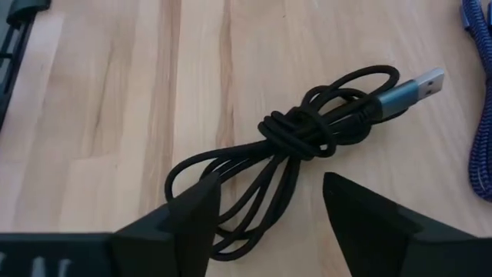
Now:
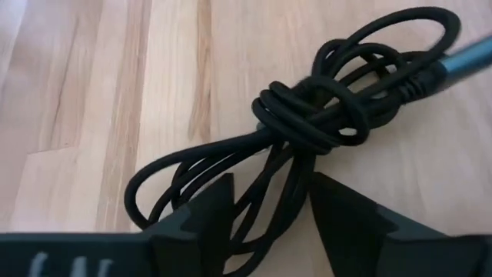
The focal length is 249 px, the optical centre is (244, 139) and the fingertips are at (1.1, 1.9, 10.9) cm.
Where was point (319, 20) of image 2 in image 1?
[319, 58]
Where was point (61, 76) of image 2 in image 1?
[100, 93]
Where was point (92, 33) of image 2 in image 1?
[127, 57]
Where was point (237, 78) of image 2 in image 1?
[255, 99]
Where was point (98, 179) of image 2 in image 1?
[138, 181]
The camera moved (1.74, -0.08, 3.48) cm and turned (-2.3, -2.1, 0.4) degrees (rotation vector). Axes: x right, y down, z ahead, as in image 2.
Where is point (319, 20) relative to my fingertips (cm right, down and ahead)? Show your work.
In image 1: (319, 58)
Lens distortion: small
Without the rotation = (319, 58) rotated by (2.3, 2.1, -0.4) degrees = (330, 45)
Parallax in y = 45 − 20 = 25 px
Pixels from centre = 45 − 139 = -94 px
Depth = (focal length × move down − pixels from centre × move ahead) ÷ parallax = (249 × (-0.08) − (-94) × 3.48) ÷ 25 = (-19.92 − (-327.12)) ÷ 25 = 307.2 ÷ 25 = 12.3 cm
Right of the camera = (x − centre x) × depth ÷ focal length = (319 − 244) × 12.3 ÷ 249 = 3.7 cm
Down from the camera = (y − centre y) × depth ÷ focal length = (20 − 139) × 12.3 ÷ 249 = -5.9 cm
Offset = (right, down, depth) − fingertips = (3.7, -5.9, 12.3) − (1.1, 1.9, 10.9) = (2.6, -7.8, 1.4) cm
Between the fingers? no
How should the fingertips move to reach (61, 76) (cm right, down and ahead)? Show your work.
In image 1: (100, 93)
Lens distortion: small
Without the rotation = (100, 93) rotated by (2.3, 2.1, -0.4) degrees = (110, 85)
Parallax in x = 110 − 61 = 49 px
Pixels from centre = 110 − 244 = -134 px
Depth = (focal length × move right − pixels from centre × move ahead) ÷ parallax = (249 × 1.74 − (-134) × 3.48) ÷ 49 = (433.26 − (-466.32)) ÷ 49 = 899.58 ÷ 49 = 18.4 cm
Right of the camera ≈ -13.7 cm
Down from the camera ≈ -4.7 cm
Offset = (right, down, depth) − fingertips = (-13.7, -4.7, 18.4) − (1.1, 1.9, 10.9) = (-14.8, -6.6, 7.5) cm
Between the fingers? no
